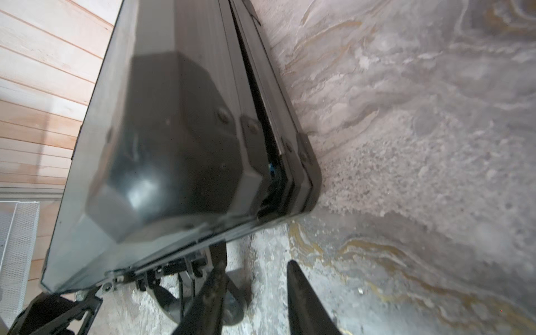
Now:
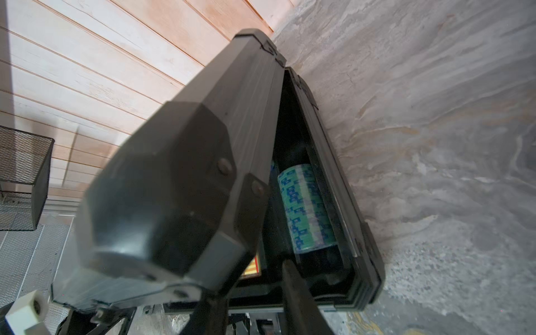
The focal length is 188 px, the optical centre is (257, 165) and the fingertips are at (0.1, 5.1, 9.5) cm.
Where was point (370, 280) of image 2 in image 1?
[297, 181]
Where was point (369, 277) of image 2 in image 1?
[295, 177]
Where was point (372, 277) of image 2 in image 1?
[300, 179]
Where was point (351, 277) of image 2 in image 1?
[283, 186]
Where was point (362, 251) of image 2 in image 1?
[290, 151]
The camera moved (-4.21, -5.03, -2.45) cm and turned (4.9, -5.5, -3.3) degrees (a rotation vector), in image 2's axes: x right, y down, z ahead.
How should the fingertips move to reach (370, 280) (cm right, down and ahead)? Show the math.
Match in image 1: (297, 181)
Lens distortion: small
Without the rotation = (297, 181) rotated by (-4.9, 5.5, 3.3) degrees = (315, 201)
Shift in y = 201 − 280 = -79 px
Pixels from centre = 201 − 165 = 36 px
Depth = (focal length × move down − pixels from centre × move ahead) ÷ shift = (188 × (-5.03) − 36 × (-2.45)) ÷ (-79) = (-945.64 − (-88.2)) ÷ (-79) = -857.44 ÷ (-79) = 10.9 cm
Right of the camera ≈ 6.6 cm
Down from the camera ≈ 6.3 cm
Offset = (right, down, depth) − fingertips = (6.6, 6.3, 10.9) − (0.1, 5.1, 9.5) = (6.5, 1.2, 1.4) cm
If I closed now, would that point be between the fingertips? no
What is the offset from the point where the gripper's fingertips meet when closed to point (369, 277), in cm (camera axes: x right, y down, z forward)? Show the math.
Match in image 1: (295, 177)
Lens distortion: small, but non-square pixels can throw off triangulation
Depth ≈ 11.7 cm
Right of the camera ≈ 7.0 cm
Down from the camera ≈ 6.5 cm
Offset = (right, down, depth) − fingertips = (7.0, 6.5, 11.7) − (0.1, 5.1, 9.5) = (6.9, 1.4, 2.2) cm
If I closed now, would that point be between the fingertips? no
